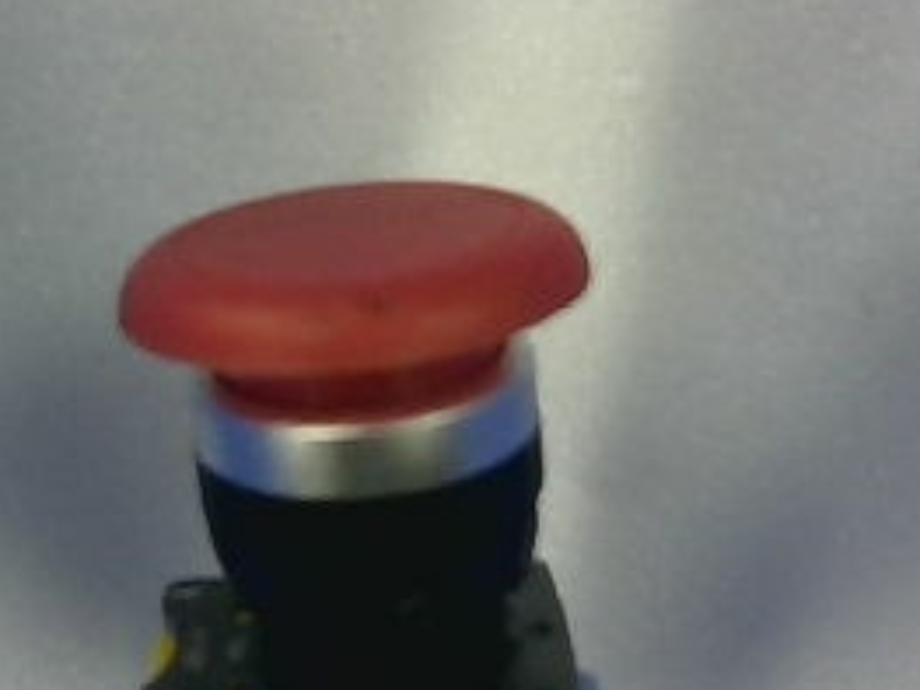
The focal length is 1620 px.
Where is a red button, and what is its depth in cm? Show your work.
Location: (369, 295)
Edge pixels: (120, 311), (581, 288)
Size in pixels = √((581 - 120)² + (311 - 288)²) = 462 px
Real size ≈ 4.0 cm
Depth = focal length × real size / size in pixels = 1620 × 4.0 / 462 = 14.0 cm
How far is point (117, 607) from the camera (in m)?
0.196
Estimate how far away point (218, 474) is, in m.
0.139
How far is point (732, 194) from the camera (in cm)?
18.2
